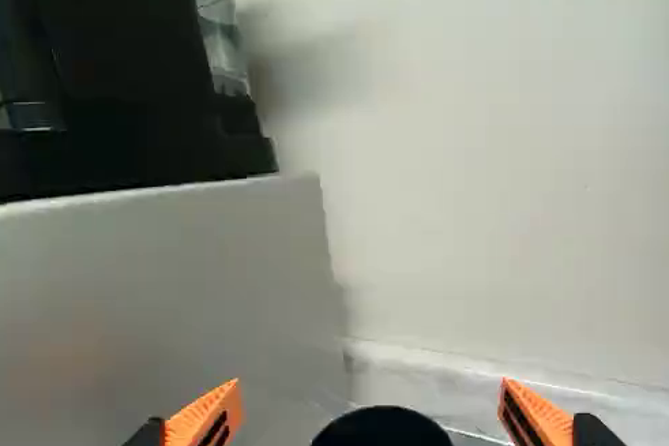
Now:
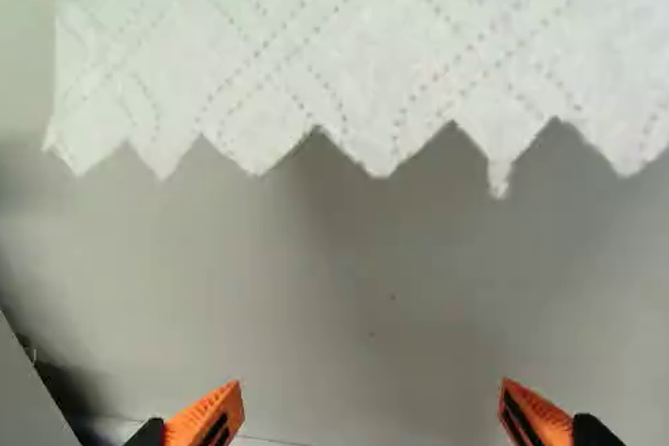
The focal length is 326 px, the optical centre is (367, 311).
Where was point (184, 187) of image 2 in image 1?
[540, 53]
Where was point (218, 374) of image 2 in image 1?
[494, 283]
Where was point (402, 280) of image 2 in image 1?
out of view
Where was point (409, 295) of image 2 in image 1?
out of view
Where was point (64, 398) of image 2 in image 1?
hidden
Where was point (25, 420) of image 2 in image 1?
[318, 306]
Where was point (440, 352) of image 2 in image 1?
out of view
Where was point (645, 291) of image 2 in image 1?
out of view
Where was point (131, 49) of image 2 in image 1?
out of view
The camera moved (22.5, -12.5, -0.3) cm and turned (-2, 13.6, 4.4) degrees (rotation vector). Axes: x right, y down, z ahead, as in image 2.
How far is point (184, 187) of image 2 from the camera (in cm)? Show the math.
Match in image 1: (540, 53)
Lens distortion: small
Corrected for the turn = (540, 53) rotated by (2, -13.6, -4.4) degrees = (435, 48)
Shift in x = 435 − 184 = 251 px
Pixels from centre = 435 − 367 = 68 px
Depth = (focal length × move right − pixels from centre × move ahead) ÷ shift = (326 × 22.5 − 68 × (-0.3)) ÷ 251 = (7335 − (-20.4)) ÷ 251 = 7355.4 ÷ 251 = 29.3 cm
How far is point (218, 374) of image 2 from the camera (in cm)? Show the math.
Match in image 1: (494, 283)
Lens distortion: small
Corrected for the turn = (494, 283) rotated by (2, -13.6, -4.4) degrees = (409, 267)
Shift in x = 409 − 218 = 191 px
Pixels from centre = 409 − 367 = 42 px
Depth = (focal length × move right − pixels from centre × move ahead) ÷ shift = (326 × 22.5 − 42 × (-0.3)) ÷ 191 = (7335 − (-12.6)) ÷ 191 = 7347.6 ÷ 191 = 38.5 cm
